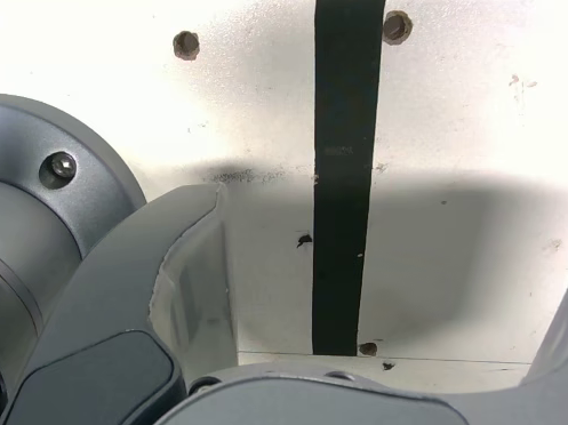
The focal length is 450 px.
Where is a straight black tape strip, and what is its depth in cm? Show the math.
Location: (349, 170)
Endpoints: (315, 171), (371, 175)
Apparent size = √((371 − 315)² + (175 − 171)²) = 56 px
Physical size ≈ 2.0 cm
Distance from the camera = focal length × physical size / apparent size = 450 × 2.0 / 56 = 16.1 cm
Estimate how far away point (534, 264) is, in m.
0.169
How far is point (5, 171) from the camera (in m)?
0.152
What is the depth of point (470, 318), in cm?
18.6
